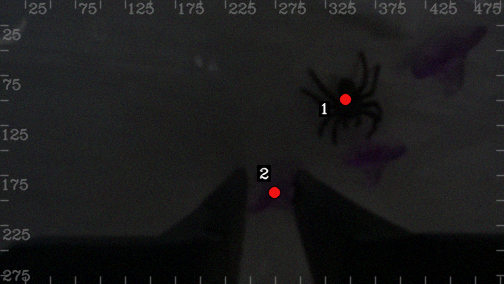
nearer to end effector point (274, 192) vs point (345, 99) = point (274, 192)
